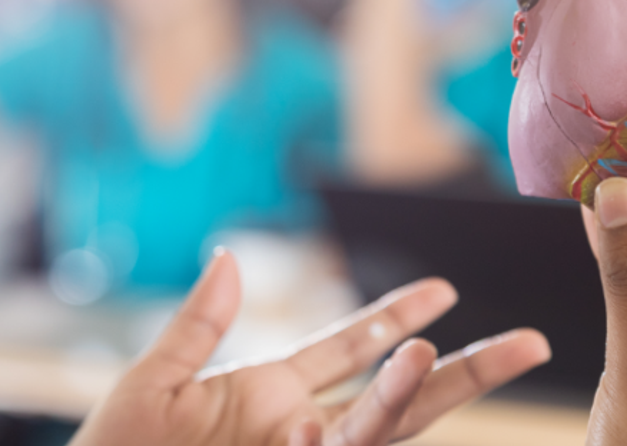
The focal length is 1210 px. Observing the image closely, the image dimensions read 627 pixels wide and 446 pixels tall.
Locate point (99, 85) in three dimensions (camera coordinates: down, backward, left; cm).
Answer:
(-27, -232, 41)

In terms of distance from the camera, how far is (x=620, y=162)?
0.52 m

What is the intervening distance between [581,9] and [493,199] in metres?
0.98

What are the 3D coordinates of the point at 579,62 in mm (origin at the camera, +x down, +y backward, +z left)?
(-67, -511, -110)

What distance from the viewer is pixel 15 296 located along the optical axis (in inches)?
85.3

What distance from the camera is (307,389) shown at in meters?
0.76

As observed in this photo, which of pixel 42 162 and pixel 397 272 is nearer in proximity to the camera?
pixel 397 272

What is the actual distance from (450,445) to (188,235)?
88 centimetres

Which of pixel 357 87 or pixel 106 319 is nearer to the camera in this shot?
pixel 106 319

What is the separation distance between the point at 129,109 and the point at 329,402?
1.58 m

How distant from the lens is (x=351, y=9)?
2769 millimetres

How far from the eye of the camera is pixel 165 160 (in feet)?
7.49

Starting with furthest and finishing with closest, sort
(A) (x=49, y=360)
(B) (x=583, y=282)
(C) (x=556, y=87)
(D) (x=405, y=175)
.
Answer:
1. (D) (x=405, y=175)
2. (A) (x=49, y=360)
3. (B) (x=583, y=282)
4. (C) (x=556, y=87)

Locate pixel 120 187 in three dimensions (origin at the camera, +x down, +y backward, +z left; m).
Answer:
(-0.07, -2.31, 0.37)

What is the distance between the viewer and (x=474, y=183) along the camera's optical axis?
85.5 inches

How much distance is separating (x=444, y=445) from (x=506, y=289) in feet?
0.76

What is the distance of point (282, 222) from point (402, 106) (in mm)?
327

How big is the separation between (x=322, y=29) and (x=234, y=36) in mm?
605

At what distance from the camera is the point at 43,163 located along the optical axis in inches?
96.8

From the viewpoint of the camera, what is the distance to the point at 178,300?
2.17m

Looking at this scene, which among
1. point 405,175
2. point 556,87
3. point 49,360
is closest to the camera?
point 556,87

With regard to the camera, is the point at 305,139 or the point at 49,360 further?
the point at 305,139

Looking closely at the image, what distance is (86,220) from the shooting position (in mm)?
2360
